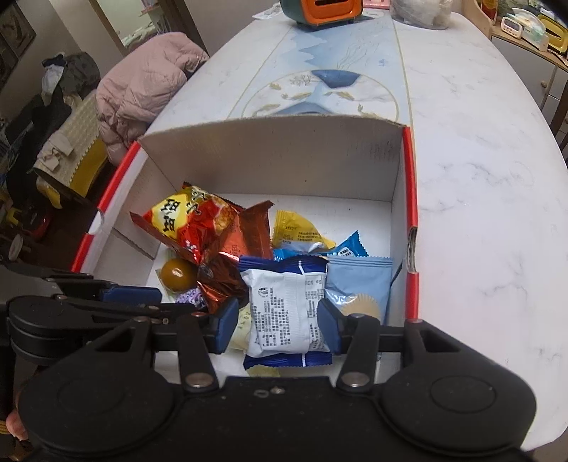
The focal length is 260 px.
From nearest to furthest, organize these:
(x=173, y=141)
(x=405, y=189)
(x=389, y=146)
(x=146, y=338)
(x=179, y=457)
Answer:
(x=179, y=457) → (x=146, y=338) → (x=405, y=189) → (x=389, y=146) → (x=173, y=141)

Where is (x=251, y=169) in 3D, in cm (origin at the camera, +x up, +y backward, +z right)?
(7.7, -27.4, -3.0)

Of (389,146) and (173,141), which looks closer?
(389,146)

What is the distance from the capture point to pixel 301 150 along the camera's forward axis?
0.770ft

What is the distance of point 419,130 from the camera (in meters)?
0.307

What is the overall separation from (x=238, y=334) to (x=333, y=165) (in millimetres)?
174

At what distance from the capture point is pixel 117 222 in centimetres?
24.1

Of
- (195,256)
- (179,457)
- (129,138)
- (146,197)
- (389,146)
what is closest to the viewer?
(179,457)

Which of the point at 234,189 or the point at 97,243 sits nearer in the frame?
the point at 97,243

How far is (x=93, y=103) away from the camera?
4.329ft

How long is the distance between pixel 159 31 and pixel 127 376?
144.18 inches

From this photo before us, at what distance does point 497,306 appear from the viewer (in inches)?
7.59

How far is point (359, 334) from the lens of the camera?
8.2 cm

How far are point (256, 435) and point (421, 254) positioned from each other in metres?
0.248

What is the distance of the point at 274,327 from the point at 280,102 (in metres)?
0.365

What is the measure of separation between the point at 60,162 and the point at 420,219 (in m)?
1.894

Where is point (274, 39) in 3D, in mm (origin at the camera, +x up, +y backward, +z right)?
(531, -543, -13)

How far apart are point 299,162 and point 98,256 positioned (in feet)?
0.728

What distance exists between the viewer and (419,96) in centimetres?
33.9

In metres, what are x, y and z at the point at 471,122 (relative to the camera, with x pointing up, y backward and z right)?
(0.183, -0.295, 0.294)

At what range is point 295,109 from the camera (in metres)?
0.376

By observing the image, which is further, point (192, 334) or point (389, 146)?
point (389, 146)

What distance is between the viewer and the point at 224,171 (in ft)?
0.934
